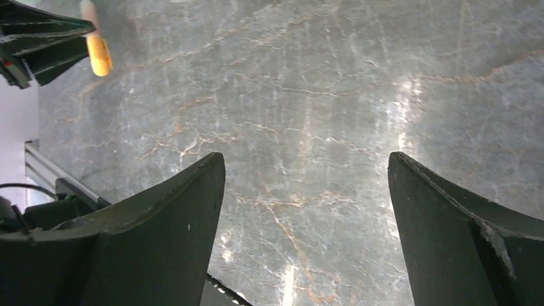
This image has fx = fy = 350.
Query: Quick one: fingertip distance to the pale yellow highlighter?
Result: 321 millimeters
